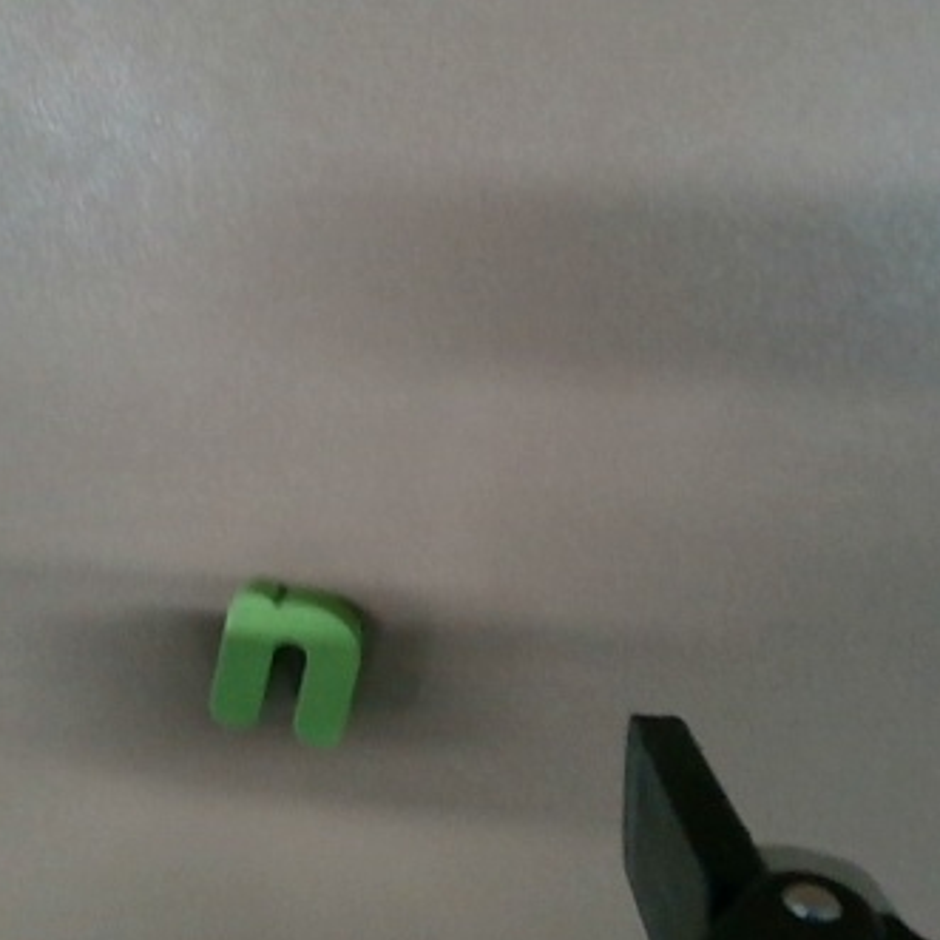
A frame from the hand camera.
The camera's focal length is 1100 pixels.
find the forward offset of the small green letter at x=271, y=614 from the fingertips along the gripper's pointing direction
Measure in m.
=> Around 0.021 metres forward.
